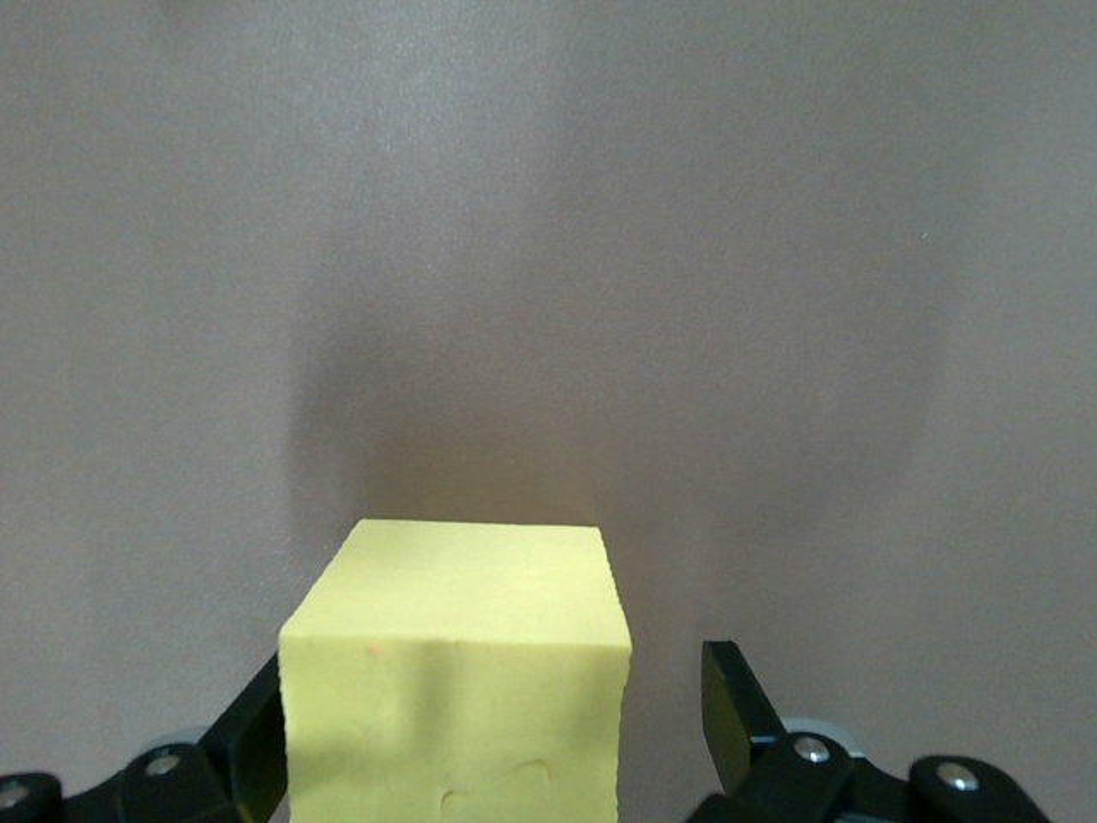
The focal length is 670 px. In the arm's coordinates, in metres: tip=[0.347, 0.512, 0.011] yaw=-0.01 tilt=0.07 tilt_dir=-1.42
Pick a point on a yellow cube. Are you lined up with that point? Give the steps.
Yellow cube: at (455, 686)
Where the gripper would land: (508, 655)
Gap right in the image ≈ -0.006 m
Gap up in the image ≈ 0.024 m (measured in the arm's xy plane; from this camera angle, the point appears below the landing spot)
Image right, in the arm's axes = (cos(yaw), sin(yaw)) = (cos(-0.01), sin(-0.01)) = (1.000, -0.010)
Image up, in the arm's axes = (-sin(yaw), cos(yaw)) = (0.010, 1.000)
Move = gap right * image right + gap up * image up = -0.006 * (1.000, -0.010) + 0.024 * (0.010, 1.000) = (-0.006, 0.024) m
Target = tip + move = (0.347, 0.512) + (-0.006, 0.024) = (0.341, 0.536) m
Length of the move = sqrt((-0.006)^2 + 0.024^2) = 0.025 m
Lined up (within 0.02 m)? 0.025 >= 0.02, so no
